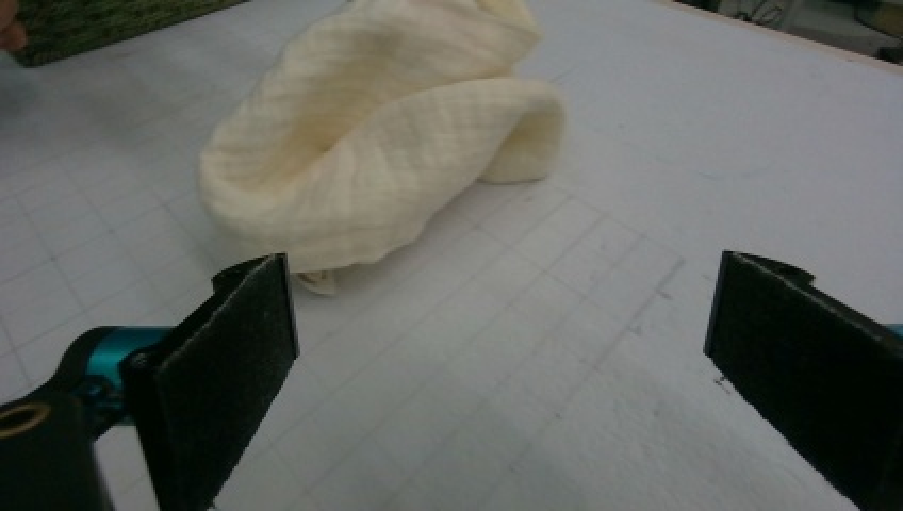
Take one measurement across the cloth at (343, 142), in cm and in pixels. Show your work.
Real size ≈ 14.4 cm
Edge pixels: (210, 210), (533, 46)
Size in the image = √((533 − 210)² + (210 − 46)²) = 362 px
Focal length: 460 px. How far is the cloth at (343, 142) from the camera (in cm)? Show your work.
Distance from the camera = focal length × real size / size in the image = 460 × 14.4 / 362 = 18.3 cm
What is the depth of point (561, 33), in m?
0.350
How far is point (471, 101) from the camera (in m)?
0.172
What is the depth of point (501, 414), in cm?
15.4
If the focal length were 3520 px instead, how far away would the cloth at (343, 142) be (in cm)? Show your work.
Distance from the camera = focal length × real size / size in the image = 3520 × 14.4 / 362 = 140.0 cm
